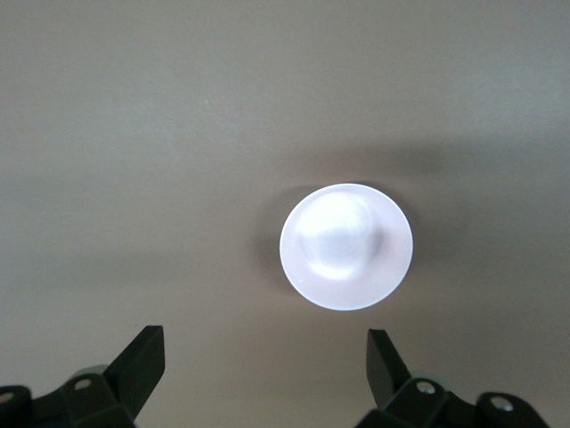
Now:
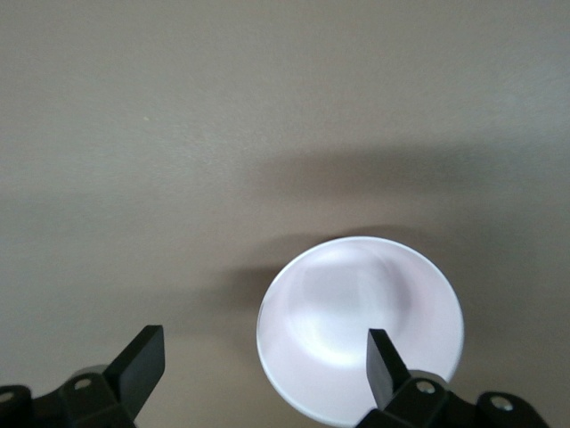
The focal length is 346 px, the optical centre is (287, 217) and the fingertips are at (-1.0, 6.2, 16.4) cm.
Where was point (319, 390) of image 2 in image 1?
[321, 292]
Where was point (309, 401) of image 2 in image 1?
[315, 296]
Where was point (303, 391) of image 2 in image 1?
[311, 291]
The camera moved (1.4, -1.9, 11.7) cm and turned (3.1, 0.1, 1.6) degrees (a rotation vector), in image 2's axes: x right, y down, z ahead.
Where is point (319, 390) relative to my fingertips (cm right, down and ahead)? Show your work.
In image 1: (321, 292)
Lens distortion: small
With the camera's turn undone = (321, 292) rotated by (-3.1, -0.1, -1.6) degrees = (323, 311)
Shift in y = 311 - 390 = -79 px
Pixels from centre = 311 - 217 = 94 px
Depth = (focal length * move down - pixels from centre * move ahead) / shift = (346 * (-1.9) - 94 * 11.7) / (-79) = (-657.4 - 1099.8) / (-79) = -1757.2 / (-79) = 22.2 cm
Right of the camera = (x - centre x) * depth / focal length = (319 - 287) * 22.2 / 346 = 2.1 cm
Down from the camera = (y - centre y) * depth / focal length = (390 - 217) * 22.2 / 346 = 11.1 cm
From the fingertips = (right, down, depth) - fingertips = (2.1, 11.1, 22.2) - (-1.0, 6.2, 16.4) = (3.1, 4.9, 5.8) cm
Between the fingers? no
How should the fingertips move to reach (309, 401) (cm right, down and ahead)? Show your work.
In image 1: (315, 296)
Lens distortion: small
With the camera's turn undone = (315, 296) rotated by (-3.1, -0.1, -1.6) degrees = (317, 315)
Shift in y = 315 - 401 = -86 px
Pixels from centre = 315 - 217 = 98 px
Depth = (focal length * move down - pixels from centre * move ahead) / shift = (346 * (-1.9) - 98 * 11.7) / (-86) = (-657.4 - 1146.6) / (-86) = -1804 / (-86) = 21.0 cm
Right of the camera = (x - centre x) * depth / focal length = (309 - 287) * 21.0 / 346 = 1.3 cm
Down from the camera = (y - centre y) * depth / focal length = (401 - 217) * 21.0 / 346 = 11.2 cm
From the fingertips = (right, down, depth) - fingertips = (1.3, 11.2, 21.0) - (-1.0, 6.2, 16.4) = (2.3, 5.0, 4.6) cm
Between the fingers? no
